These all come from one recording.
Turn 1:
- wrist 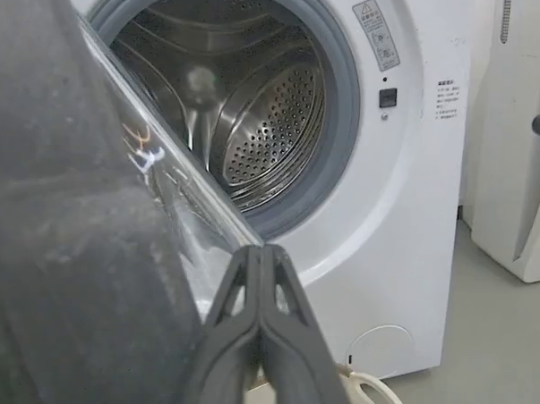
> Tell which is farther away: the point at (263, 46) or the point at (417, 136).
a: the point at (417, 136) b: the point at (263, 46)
b
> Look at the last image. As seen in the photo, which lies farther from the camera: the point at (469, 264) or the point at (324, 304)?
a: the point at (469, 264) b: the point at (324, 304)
a
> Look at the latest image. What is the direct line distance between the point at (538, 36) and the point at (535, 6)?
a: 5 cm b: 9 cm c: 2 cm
a
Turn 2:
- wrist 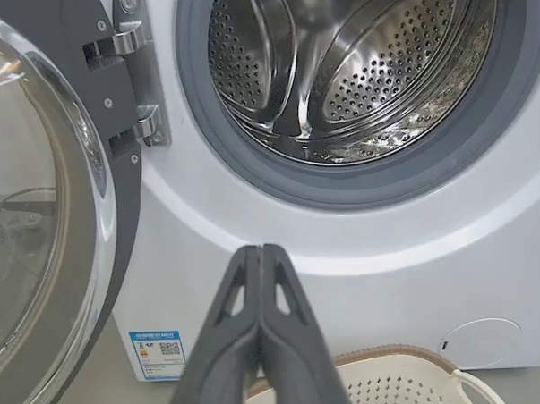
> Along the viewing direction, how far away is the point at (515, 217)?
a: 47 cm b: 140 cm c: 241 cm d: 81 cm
a
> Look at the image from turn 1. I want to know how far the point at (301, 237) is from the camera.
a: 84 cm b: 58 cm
b
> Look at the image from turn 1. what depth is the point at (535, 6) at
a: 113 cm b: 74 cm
b
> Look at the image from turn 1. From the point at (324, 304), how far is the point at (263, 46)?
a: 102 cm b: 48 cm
b
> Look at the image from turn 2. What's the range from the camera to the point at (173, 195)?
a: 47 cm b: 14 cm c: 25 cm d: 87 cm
a
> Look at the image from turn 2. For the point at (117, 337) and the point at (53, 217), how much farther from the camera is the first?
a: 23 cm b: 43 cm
b
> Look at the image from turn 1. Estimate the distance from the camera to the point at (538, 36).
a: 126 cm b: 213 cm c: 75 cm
c
